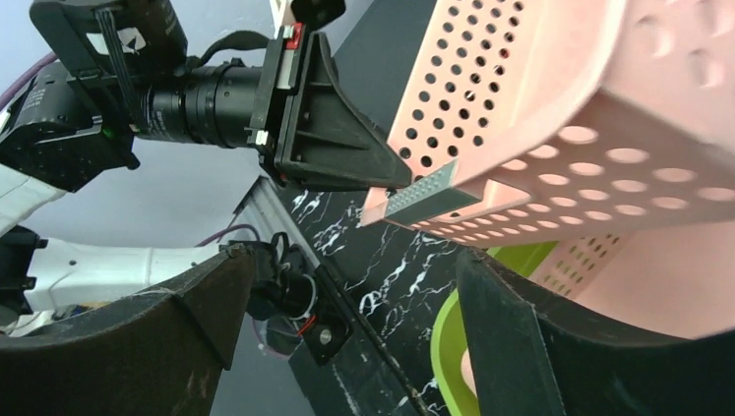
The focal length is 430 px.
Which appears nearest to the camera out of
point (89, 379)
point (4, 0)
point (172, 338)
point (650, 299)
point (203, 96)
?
point (89, 379)

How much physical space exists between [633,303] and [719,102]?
0.319 metres

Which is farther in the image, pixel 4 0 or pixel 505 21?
pixel 4 0

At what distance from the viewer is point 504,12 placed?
0.318m

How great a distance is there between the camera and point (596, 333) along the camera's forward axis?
70 mm

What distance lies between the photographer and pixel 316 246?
657 mm

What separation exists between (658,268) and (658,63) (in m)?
0.333

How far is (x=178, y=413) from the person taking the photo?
93 millimetres

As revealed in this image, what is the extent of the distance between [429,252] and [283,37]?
315 millimetres

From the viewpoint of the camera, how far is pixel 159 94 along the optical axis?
284 millimetres

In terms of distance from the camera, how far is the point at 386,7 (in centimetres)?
68.8

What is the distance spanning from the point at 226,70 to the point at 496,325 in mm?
257

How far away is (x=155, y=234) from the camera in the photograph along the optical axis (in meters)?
0.782

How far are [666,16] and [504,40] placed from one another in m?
0.249

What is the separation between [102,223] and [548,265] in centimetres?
71.0

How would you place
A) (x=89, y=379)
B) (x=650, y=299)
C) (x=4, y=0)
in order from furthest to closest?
1. (x=4, y=0)
2. (x=650, y=299)
3. (x=89, y=379)

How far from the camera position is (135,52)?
0.843ft

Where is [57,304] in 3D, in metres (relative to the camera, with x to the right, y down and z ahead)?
(-0.320, 0.099, 0.441)

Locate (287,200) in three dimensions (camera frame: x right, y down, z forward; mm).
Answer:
(-140, -14, 752)

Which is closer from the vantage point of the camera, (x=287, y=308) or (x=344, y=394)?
(x=344, y=394)

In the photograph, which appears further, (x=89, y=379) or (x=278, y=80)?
(x=278, y=80)

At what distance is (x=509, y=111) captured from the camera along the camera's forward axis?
30.6cm

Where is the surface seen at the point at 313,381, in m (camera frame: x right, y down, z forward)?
(-0.071, 0.228, 0.563)
